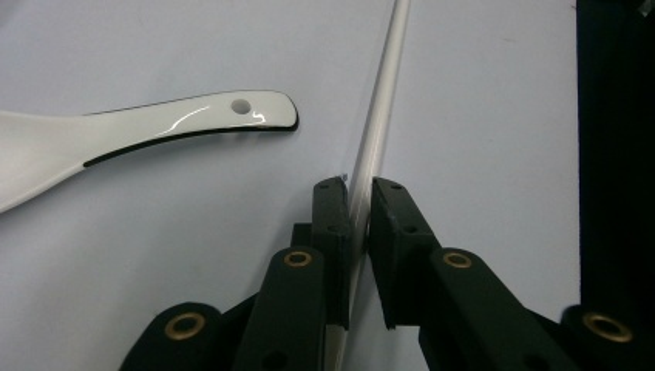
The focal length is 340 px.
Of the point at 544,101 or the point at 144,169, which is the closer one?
the point at 144,169

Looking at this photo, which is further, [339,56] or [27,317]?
[339,56]

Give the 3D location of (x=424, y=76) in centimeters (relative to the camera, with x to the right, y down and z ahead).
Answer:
(4.1, -4.6, 14.2)

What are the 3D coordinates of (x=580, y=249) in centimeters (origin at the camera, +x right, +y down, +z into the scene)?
(9.1, 2.3, 12.0)

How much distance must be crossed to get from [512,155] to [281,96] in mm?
93

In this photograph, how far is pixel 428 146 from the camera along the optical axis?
0.425 ft

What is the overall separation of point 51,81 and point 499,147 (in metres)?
0.175

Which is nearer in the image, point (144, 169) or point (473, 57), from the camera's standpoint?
point (144, 169)

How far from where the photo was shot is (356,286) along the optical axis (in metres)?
0.093

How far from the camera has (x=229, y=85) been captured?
0.435 ft

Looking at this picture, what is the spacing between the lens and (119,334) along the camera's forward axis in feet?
0.320

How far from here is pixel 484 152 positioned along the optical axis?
13.1 cm

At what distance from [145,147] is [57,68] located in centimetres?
5.1

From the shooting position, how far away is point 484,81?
144mm

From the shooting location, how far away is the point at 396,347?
9.4cm

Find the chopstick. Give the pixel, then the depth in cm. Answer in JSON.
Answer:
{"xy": [379, 130], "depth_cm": 12.9}

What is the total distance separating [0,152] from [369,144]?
0.121 metres

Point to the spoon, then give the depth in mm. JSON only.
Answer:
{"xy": [156, 127], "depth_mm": 110}

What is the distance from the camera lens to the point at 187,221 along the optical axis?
11.1 cm
